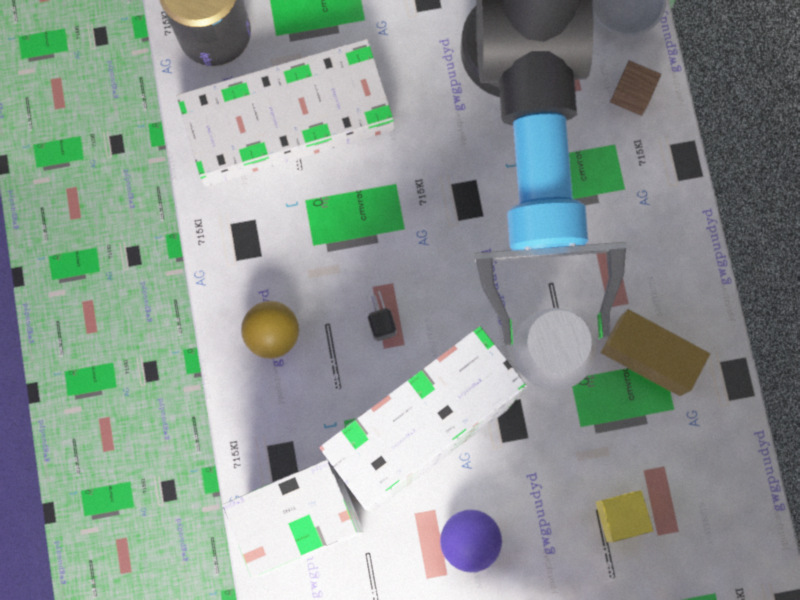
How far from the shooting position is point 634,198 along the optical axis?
48.82 inches

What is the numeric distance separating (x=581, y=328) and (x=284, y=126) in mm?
415

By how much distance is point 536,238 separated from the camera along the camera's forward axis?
38.10 inches

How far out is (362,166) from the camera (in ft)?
4.092

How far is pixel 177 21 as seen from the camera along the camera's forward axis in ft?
3.816

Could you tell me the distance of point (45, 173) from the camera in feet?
6.362

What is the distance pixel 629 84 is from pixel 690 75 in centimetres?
58.6

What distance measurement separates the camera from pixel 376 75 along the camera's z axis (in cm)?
122.5

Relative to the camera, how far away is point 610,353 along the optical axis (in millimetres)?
1191

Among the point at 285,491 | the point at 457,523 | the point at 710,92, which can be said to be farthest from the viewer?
the point at 710,92

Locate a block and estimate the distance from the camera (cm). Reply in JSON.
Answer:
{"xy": [655, 353], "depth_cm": 116.2}

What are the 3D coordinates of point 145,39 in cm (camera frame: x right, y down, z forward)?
(-39.7, -40.6, 197.7)

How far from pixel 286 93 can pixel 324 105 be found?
0.127 feet

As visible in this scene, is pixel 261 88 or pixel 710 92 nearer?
pixel 261 88

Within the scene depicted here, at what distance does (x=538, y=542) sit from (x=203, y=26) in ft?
1.867

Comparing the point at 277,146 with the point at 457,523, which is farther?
the point at 277,146

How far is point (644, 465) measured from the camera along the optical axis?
1194mm

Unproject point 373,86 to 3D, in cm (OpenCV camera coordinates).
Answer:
(-2.6, -20.6, 122.3)
